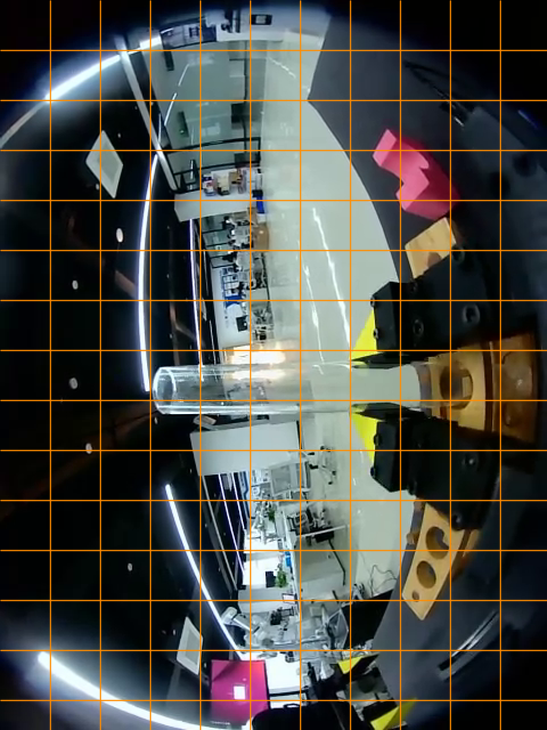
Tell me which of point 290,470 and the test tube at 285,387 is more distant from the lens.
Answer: Point 290,470.
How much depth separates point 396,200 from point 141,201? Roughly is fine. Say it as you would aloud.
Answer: Three hundred thirteen centimetres.
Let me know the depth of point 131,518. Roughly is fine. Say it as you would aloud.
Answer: Two hundred thirty-four centimetres.
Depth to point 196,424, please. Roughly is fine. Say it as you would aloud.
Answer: Five hundred thirty-two centimetres.
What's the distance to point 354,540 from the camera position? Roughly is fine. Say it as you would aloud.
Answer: Two hundred twenty-four centimetres.
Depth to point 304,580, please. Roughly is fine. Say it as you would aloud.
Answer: Two hundred fifty-one centimetres.
